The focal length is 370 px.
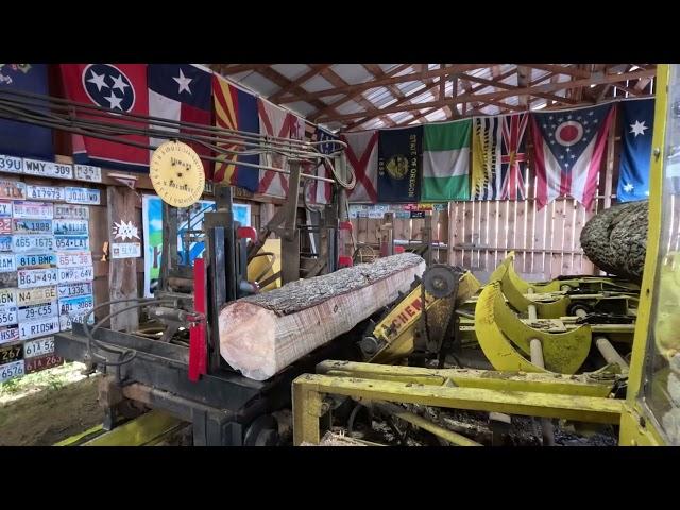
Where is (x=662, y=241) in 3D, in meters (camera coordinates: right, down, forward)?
(0.90, -0.04, 1.02)

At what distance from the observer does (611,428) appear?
7.54 feet

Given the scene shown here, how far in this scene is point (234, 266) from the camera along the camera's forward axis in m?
2.17

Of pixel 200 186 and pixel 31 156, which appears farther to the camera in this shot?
pixel 31 156

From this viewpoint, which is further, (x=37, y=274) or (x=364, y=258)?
(x=364, y=258)

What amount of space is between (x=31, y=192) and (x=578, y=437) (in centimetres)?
607

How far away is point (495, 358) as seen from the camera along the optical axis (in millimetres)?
2229

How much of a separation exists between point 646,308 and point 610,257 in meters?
3.26

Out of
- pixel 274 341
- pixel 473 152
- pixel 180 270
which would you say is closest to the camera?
pixel 274 341

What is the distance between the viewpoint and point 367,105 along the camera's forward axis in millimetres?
10336

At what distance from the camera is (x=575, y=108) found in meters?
8.71

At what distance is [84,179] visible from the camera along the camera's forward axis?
4809mm

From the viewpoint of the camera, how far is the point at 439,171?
9.94 m

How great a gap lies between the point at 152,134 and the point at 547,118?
936 centimetres

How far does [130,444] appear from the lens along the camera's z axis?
7.93ft

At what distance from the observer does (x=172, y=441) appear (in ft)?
8.45

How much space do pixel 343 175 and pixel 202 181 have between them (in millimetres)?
1894

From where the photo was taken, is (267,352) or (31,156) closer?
(267,352)

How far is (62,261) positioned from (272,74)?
5531mm

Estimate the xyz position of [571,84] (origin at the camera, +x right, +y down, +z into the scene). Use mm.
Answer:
(5038, -3718, 7973)

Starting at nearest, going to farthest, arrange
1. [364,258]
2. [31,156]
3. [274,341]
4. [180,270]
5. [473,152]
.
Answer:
[274,341], [180,270], [31,156], [364,258], [473,152]

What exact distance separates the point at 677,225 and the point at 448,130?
9.57 metres

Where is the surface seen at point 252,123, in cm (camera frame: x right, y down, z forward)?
(-182, -272, 758)
